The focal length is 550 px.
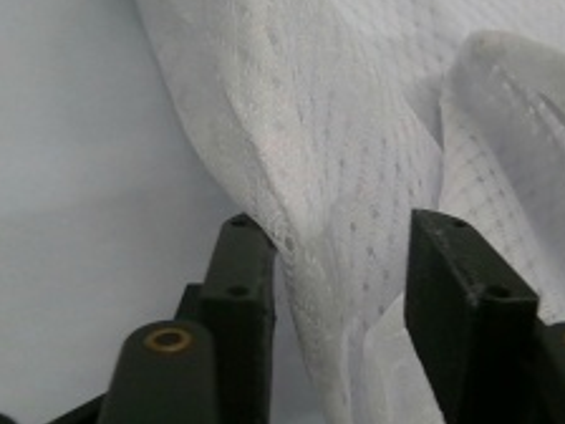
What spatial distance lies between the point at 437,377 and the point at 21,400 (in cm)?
8.1

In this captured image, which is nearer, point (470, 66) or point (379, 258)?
point (379, 258)

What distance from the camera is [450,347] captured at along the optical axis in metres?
0.080

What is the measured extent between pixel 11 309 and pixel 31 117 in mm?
45

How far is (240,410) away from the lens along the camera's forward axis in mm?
76

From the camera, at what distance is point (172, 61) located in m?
0.133

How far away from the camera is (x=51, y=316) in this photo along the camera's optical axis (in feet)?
0.375

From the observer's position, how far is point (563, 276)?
0.183 metres

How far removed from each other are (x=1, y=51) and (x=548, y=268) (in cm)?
17.2

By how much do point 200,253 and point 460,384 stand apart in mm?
76

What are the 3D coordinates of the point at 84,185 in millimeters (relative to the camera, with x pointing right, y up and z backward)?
(-46, 6, -127)

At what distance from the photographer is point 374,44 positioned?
181mm

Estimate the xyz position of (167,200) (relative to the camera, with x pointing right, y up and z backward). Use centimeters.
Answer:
(-2.8, 0.3, -13.5)

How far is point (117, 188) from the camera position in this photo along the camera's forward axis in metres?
0.130

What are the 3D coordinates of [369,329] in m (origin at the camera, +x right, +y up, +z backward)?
(0.021, -0.028, -0.128)

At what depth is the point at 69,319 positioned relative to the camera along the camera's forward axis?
11.6 centimetres

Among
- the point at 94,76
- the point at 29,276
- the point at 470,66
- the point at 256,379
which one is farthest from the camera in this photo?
the point at 470,66

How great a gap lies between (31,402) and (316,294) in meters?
0.062

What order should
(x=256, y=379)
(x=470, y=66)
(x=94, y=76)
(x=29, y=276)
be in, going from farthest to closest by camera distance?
(x=470, y=66) > (x=94, y=76) > (x=29, y=276) > (x=256, y=379)

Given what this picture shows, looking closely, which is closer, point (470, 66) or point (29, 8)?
point (29, 8)

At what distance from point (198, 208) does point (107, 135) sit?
28 millimetres

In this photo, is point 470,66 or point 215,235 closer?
point 215,235

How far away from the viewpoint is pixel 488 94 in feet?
0.602
